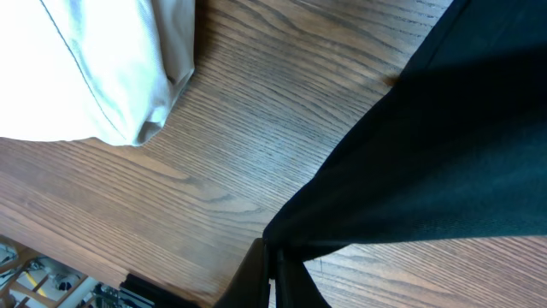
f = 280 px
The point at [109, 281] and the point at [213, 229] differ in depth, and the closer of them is the point at [213, 229].
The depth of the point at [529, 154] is 16 centimeters.
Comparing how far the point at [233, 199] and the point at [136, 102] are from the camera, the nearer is the point at [136, 102].
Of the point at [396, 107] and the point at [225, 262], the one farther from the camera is the point at [225, 262].
